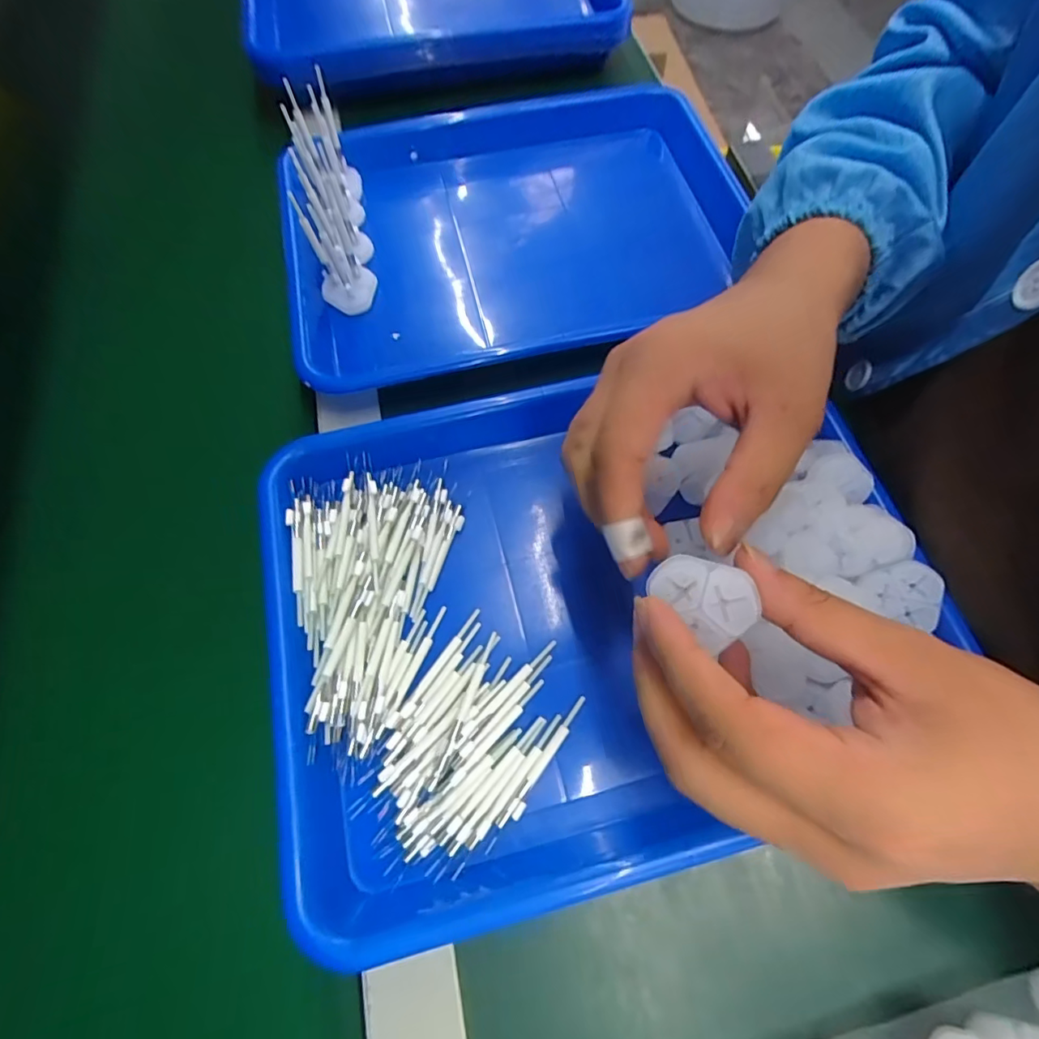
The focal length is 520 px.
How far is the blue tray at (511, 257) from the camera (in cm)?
37.5
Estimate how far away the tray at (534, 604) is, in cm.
27.2
